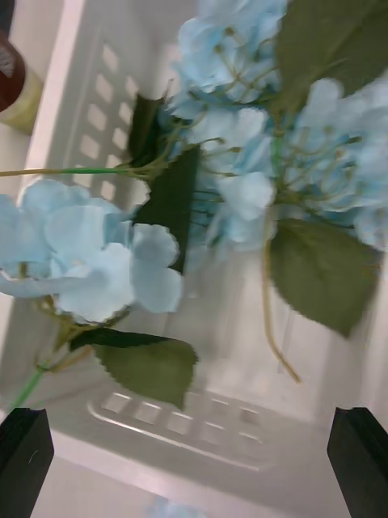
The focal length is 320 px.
**Splitting the image down the middle and listing items per half, on which half's list, right or left, does the dark leaf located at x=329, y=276 appear?**
right

**Which sideways nudge to the fluffy pale blue flower located at x=153, y=285 is the risky one with the dark leaf nearby, left or right from the camera's view?**
right

